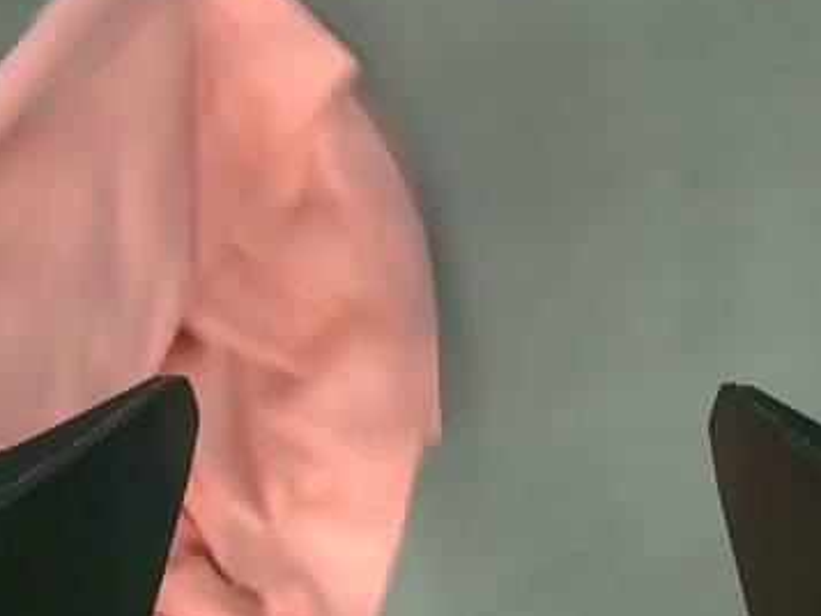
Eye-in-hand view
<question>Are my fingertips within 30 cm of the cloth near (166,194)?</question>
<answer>yes</answer>
